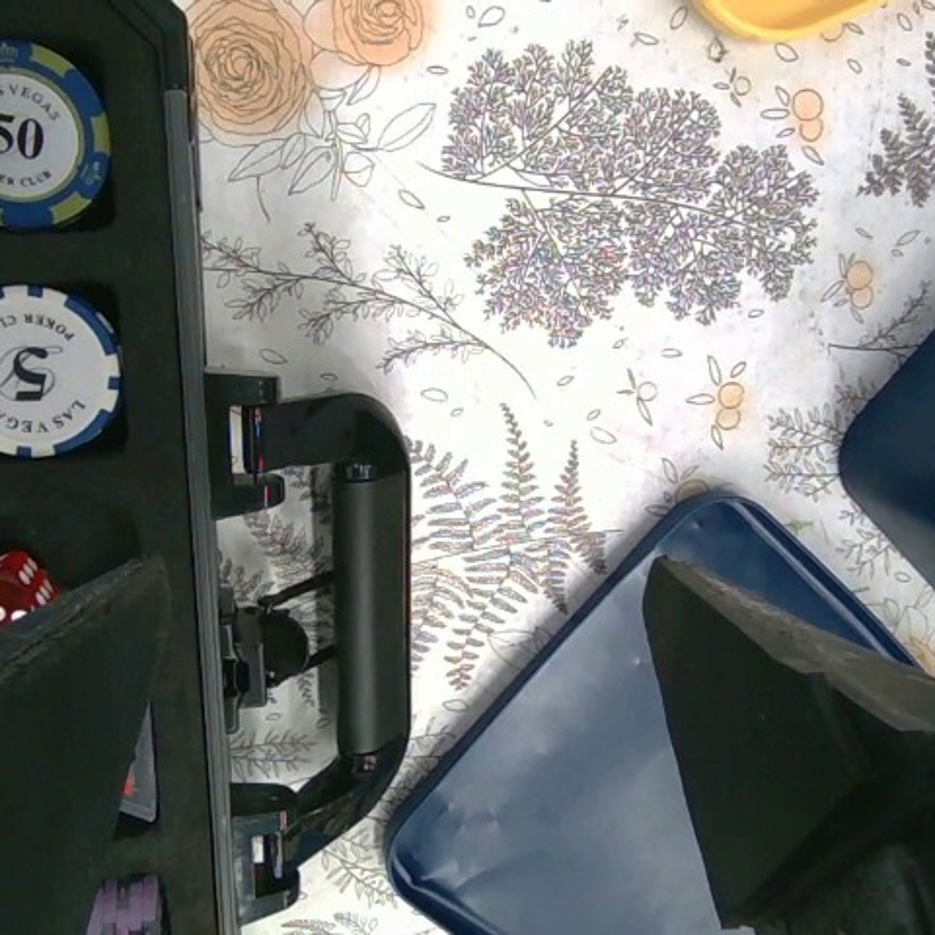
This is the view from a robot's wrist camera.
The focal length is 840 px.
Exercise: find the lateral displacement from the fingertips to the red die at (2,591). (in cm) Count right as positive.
-9.8
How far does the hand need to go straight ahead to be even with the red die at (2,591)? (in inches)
1.0
